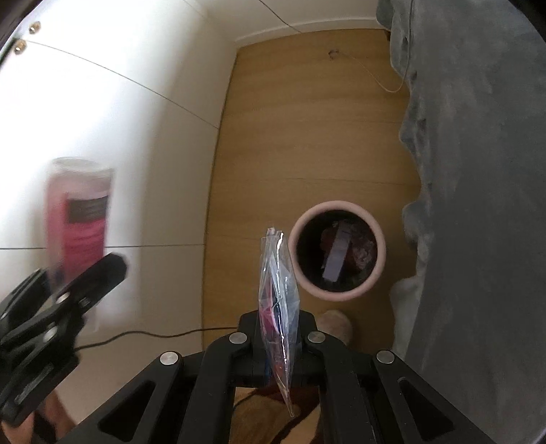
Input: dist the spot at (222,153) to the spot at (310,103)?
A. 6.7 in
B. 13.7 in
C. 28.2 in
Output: B. 13.7 in
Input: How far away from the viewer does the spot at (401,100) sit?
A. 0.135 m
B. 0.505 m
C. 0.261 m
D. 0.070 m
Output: B. 0.505 m
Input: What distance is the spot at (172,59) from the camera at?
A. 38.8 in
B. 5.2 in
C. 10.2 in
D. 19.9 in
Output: D. 19.9 in
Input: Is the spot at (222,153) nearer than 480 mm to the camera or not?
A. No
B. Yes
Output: A. No
